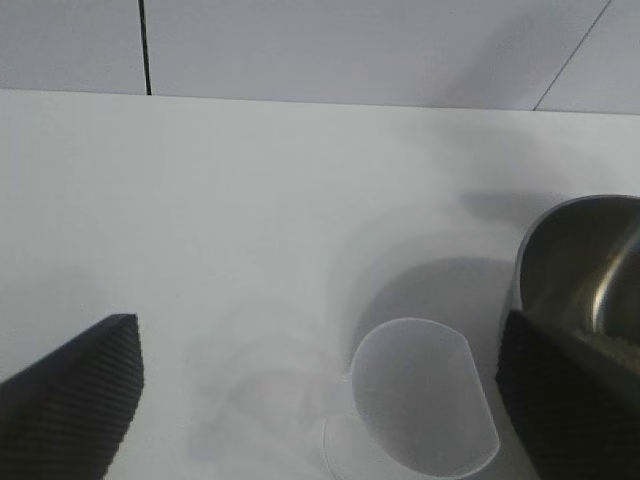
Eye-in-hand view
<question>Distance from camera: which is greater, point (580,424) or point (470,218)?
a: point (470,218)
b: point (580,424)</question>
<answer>a</answer>
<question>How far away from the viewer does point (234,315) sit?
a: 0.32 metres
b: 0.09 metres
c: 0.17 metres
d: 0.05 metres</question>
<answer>a</answer>
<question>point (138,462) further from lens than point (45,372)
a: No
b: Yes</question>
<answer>b</answer>
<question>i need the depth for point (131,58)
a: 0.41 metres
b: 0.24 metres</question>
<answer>a</answer>
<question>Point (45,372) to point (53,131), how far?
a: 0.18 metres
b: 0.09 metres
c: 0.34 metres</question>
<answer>c</answer>
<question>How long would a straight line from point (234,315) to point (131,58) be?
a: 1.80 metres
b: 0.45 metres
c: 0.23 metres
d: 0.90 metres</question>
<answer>c</answer>
